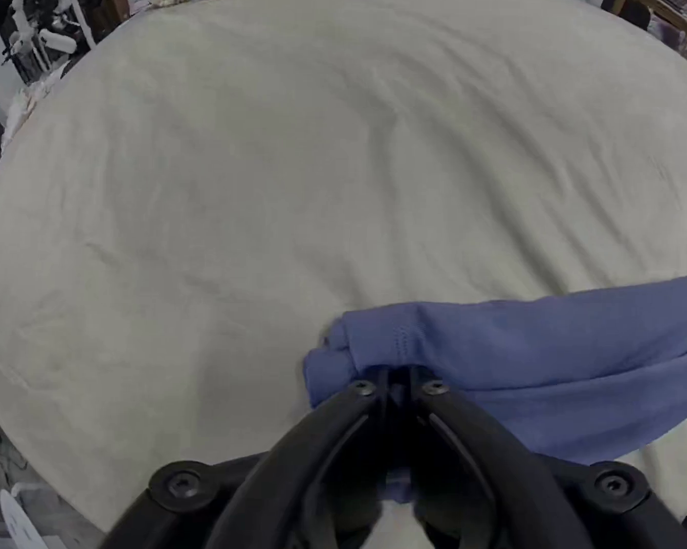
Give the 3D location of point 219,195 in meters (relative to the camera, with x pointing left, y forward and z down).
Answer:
(0.074, 0.158, -0.044)

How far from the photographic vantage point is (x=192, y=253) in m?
0.147

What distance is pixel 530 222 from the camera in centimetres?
13.6

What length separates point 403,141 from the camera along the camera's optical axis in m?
0.161

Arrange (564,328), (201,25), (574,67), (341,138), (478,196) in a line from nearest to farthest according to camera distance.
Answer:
(564,328) < (478,196) < (341,138) < (574,67) < (201,25)

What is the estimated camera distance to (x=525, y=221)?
0.136m

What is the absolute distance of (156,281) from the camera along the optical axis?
0.146 m

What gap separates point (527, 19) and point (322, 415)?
51.9cm

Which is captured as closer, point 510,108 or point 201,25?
point 510,108

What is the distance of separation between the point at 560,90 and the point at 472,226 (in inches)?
7.75

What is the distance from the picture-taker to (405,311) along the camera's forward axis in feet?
0.393

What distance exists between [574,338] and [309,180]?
0.533ft

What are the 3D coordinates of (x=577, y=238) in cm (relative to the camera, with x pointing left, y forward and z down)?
(-13.6, 13.3, -1.8)

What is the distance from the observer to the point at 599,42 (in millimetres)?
238

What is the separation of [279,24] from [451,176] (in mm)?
279

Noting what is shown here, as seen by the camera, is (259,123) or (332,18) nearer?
(259,123)

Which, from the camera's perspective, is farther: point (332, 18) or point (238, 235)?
point (332, 18)

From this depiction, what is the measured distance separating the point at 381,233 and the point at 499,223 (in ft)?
0.212

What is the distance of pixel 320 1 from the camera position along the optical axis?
27.2cm

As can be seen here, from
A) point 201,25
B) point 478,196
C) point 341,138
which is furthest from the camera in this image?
point 201,25

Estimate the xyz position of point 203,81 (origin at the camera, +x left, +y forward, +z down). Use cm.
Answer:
(13.4, 20.7, -16.5)

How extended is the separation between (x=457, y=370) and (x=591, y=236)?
0.398 ft

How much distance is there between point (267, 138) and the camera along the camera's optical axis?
0.558 ft
